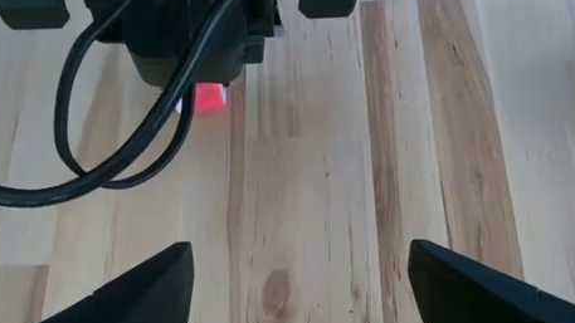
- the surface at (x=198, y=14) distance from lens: 16.5 cm
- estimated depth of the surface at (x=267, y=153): 28.9 cm
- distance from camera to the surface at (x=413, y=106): 29.7 cm
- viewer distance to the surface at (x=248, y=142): 29.2 cm
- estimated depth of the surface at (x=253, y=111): 30.1 cm
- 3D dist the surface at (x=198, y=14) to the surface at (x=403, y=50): 19.3 cm
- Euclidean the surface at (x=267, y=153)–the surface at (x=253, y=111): 3.5 cm
